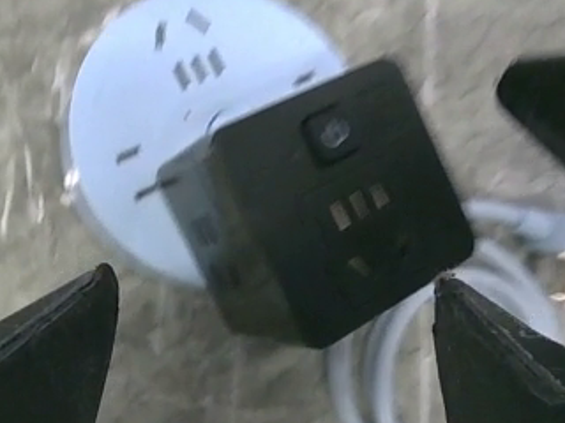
> the spot at (339, 163) or the spot at (175, 362) nearer to camera
The spot at (339, 163).
> What's nearer the camera in this picture, the spot at (260, 390) or the spot at (329, 309)?
The spot at (329, 309).
> the spot at (364, 344) further from lens than the spot at (535, 365)
Yes.
> What distance separates the spot at (461, 96) from the camera?
12 inches.
